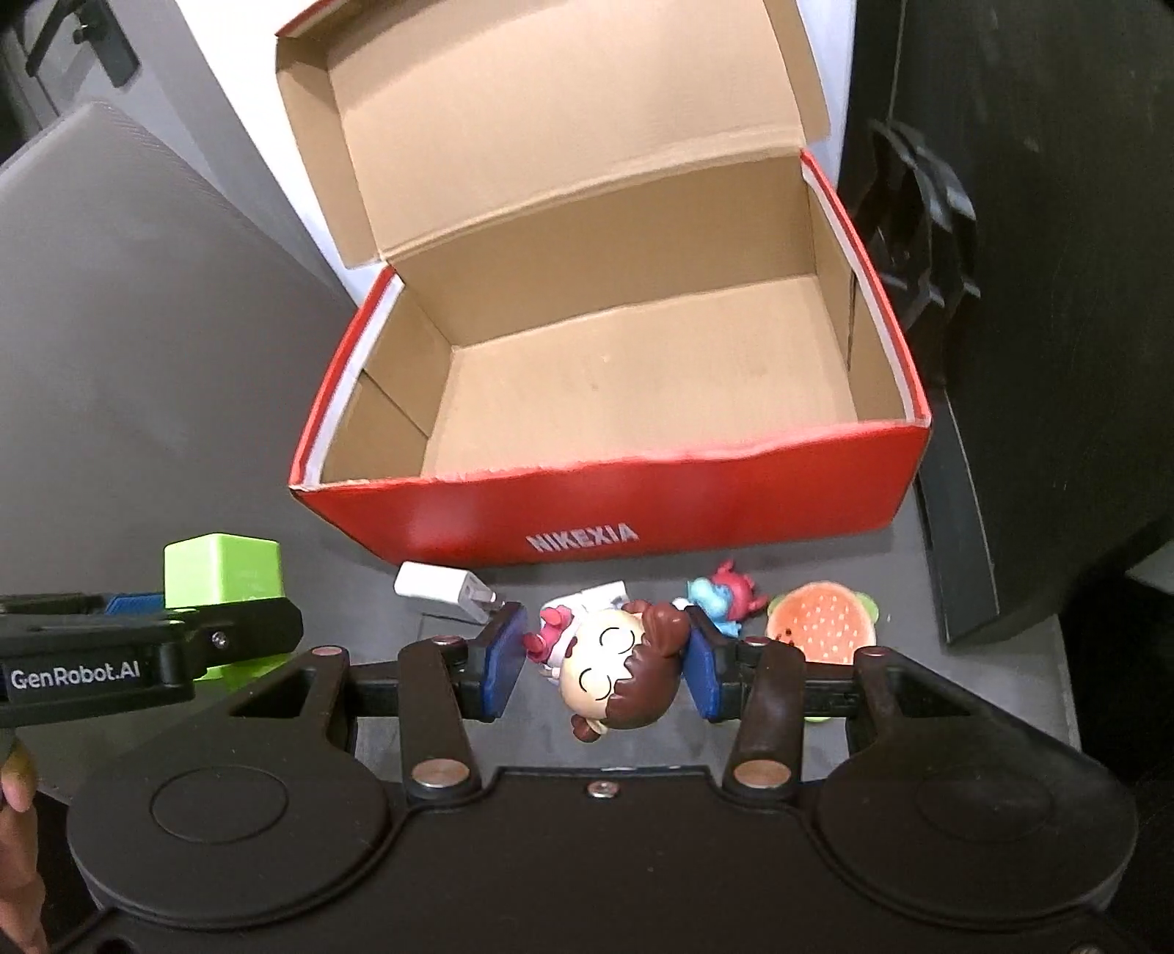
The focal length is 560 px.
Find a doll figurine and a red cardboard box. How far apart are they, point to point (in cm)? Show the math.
Doll figurine: pixel (621, 664), depth ≈ 11.7 cm
Red cardboard box: pixel (629, 332), depth ≈ 39.8 cm
Gap across the image ≈ 14.9 cm
Depth gap = 39.8 - 11.7 = 28.1 cm
Total distance = √(gap across the image² + depth gap²) = √(14.9² + 28.1²) = 31.8 cm
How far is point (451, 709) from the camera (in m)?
0.072
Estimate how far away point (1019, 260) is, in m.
0.195
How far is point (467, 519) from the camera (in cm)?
26.6
